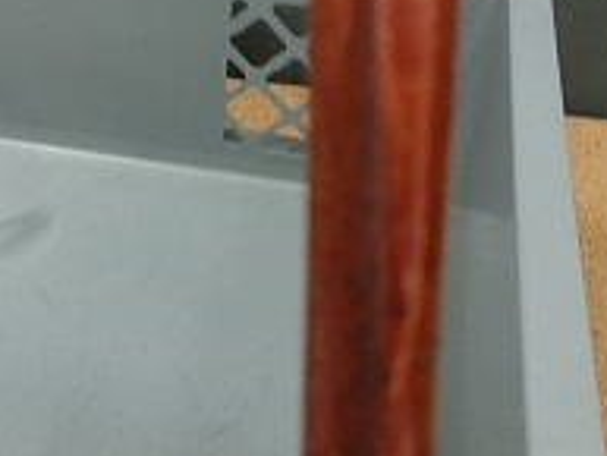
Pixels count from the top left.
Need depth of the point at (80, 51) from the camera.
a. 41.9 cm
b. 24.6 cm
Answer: a.
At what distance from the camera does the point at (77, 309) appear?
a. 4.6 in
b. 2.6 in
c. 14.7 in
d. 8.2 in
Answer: c.
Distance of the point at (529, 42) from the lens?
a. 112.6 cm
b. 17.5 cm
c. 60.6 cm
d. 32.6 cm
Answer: d.
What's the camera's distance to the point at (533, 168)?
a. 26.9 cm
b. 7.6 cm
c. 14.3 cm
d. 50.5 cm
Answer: a.
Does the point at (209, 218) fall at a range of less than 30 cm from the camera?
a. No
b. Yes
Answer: a.
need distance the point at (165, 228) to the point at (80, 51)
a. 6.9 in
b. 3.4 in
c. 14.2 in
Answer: b.
